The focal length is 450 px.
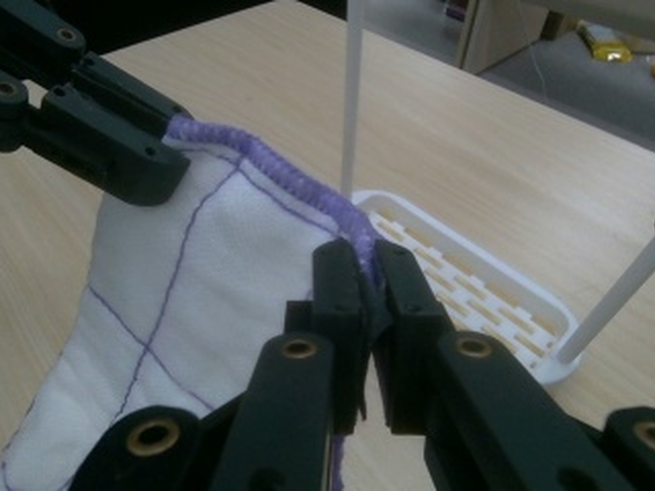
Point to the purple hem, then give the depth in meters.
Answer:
(273, 164), 0.115 meters

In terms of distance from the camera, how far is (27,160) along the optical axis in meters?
0.359

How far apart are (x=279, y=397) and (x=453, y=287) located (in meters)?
0.228

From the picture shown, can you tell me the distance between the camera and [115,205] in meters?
0.154

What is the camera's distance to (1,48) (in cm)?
13.2

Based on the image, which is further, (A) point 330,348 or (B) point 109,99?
(B) point 109,99

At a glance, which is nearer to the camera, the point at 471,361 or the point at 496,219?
the point at 471,361

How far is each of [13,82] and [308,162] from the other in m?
0.264

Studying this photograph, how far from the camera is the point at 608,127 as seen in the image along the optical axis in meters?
1.487

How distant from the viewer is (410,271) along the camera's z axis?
0.090 m

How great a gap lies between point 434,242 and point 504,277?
48mm

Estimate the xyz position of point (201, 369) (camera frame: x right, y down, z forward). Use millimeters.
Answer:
(-46, 45, 162)

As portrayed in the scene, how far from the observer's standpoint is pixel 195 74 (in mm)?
462

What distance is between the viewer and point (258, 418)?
5.4 cm

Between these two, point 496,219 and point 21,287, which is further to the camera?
point 496,219

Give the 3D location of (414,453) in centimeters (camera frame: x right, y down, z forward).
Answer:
(4.2, 10.1, 21.7)

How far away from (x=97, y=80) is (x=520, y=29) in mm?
1942

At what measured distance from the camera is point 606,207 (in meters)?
0.339
